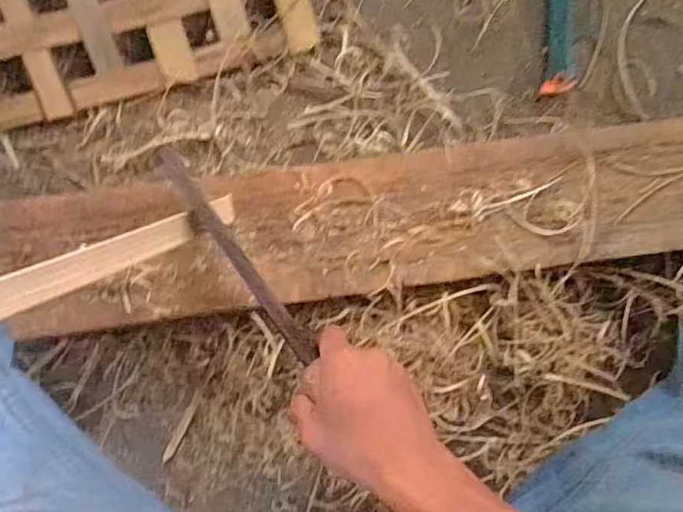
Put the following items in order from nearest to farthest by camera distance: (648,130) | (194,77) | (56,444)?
(56,444)
(648,130)
(194,77)

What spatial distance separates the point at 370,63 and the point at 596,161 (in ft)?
0.709

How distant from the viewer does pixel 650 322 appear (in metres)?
0.481

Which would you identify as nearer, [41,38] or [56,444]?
[56,444]

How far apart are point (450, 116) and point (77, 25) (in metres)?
0.328

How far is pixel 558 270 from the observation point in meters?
0.459

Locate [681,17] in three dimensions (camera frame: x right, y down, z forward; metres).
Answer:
(0.318, -0.224, 0.494)

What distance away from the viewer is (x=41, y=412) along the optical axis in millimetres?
377

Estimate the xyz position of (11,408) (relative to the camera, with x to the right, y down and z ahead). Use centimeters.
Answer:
(-21.1, 9.8, 36.7)

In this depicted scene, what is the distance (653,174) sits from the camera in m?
0.448

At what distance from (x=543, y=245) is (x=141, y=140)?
36.1 centimetres

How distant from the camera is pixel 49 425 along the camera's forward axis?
37.2 cm

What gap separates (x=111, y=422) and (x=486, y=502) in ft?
1.133

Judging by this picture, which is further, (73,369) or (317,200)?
(73,369)

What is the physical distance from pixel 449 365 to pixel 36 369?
363 millimetres

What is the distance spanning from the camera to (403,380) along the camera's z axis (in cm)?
37.9

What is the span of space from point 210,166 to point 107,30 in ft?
0.462

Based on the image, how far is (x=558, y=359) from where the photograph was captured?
483mm

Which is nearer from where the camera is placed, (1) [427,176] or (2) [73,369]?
(1) [427,176]

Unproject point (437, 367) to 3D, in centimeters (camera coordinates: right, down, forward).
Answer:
(8.6, 10.0, 48.9)

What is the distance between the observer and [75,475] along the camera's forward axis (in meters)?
0.354

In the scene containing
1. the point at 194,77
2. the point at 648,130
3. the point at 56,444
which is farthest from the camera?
the point at 194,77

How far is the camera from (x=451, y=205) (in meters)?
0.450
